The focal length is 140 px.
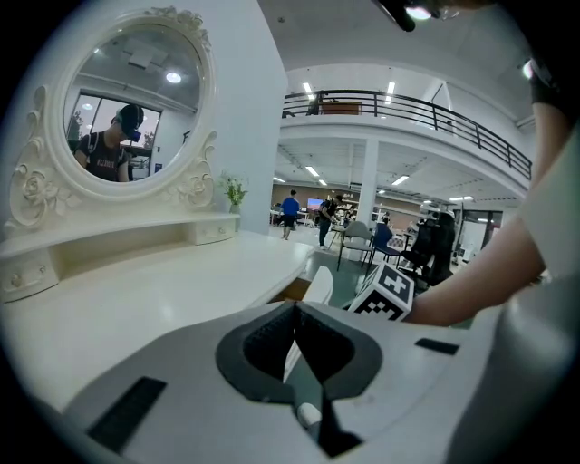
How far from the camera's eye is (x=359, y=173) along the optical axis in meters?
3.710

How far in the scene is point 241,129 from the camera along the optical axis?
1.854ft

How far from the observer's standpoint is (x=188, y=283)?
21.2 cm

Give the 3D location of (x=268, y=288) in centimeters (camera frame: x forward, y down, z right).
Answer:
(24.5, 10.5, -4.3)

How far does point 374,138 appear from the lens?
2.019m

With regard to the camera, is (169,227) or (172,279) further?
(169,227)

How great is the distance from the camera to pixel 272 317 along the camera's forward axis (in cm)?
7.5

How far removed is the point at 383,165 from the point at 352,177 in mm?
997

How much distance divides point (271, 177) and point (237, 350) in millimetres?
1056

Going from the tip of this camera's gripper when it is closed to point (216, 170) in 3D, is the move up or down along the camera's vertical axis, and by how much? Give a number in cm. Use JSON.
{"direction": "up", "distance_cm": 31.0}

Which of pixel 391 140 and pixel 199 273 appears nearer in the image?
pixel 199 273

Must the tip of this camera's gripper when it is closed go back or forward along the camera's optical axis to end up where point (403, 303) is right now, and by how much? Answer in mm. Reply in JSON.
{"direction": "forward", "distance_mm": 22}

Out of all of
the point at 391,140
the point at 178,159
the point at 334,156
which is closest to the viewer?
the point at 178,159

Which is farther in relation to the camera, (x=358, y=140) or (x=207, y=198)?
(x=358, y=140)

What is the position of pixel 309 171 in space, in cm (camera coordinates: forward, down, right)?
(408.2, -192.7, 55.7)

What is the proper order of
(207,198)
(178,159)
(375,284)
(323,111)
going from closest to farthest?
1. (375,284)
2. (178,159)
3. (207,198)
4. (323,111)

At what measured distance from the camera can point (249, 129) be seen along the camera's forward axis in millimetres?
621

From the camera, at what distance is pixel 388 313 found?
14.1cm

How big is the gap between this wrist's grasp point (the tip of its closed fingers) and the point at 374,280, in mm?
109

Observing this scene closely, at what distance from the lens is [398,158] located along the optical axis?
2.542 metres

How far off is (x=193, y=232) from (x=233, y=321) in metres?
0.411

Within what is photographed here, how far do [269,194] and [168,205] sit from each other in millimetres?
719

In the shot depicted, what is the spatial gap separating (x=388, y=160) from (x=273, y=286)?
4153 millimetres

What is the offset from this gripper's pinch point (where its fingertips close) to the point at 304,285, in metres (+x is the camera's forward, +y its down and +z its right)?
(0.289, 0.109, 0.029)

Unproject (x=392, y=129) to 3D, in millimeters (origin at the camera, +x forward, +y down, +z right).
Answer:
(1843, -1942, 1889)

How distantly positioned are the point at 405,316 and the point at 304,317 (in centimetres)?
15.6

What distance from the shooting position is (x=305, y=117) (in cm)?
232.8
